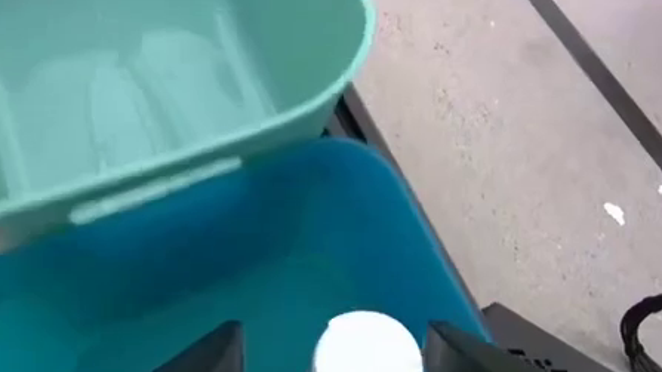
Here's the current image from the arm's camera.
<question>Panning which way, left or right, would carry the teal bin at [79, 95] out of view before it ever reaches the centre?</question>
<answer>Right</answer>
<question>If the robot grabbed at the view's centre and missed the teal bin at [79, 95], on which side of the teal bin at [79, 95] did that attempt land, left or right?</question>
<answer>Right</answer>
